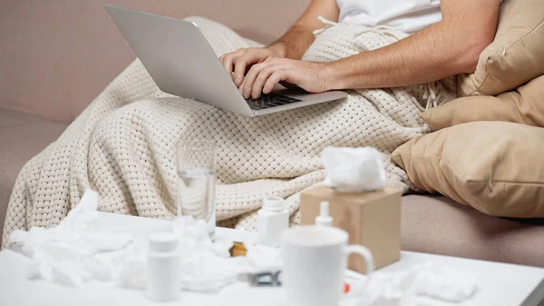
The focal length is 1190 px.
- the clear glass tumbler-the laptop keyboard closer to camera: The clear glass tumbler
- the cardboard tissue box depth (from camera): 1.58 m
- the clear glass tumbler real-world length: 0.14 m
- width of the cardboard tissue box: 0.11 m
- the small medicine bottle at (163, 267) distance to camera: 1.52 m
